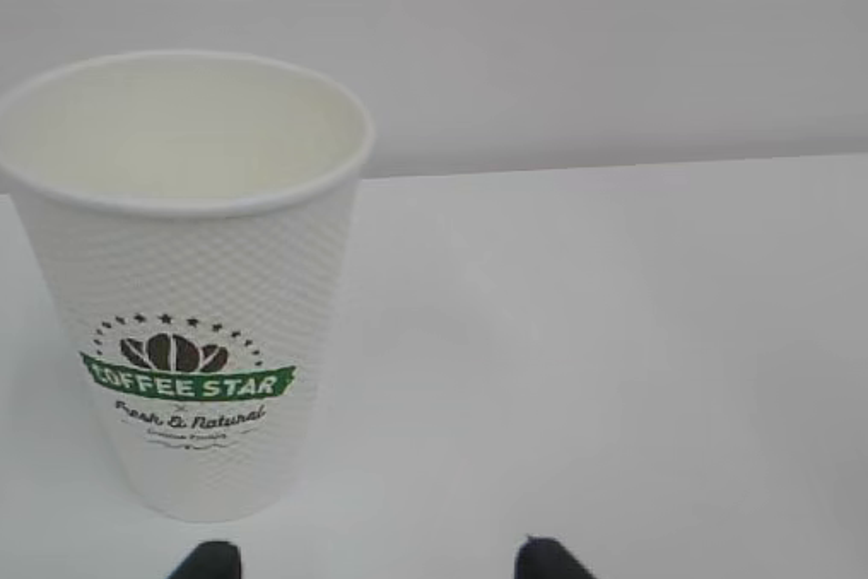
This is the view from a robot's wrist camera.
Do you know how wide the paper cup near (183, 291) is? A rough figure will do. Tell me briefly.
I'd estimate 77mm.
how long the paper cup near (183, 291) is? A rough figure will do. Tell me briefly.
Looks like 115mm.
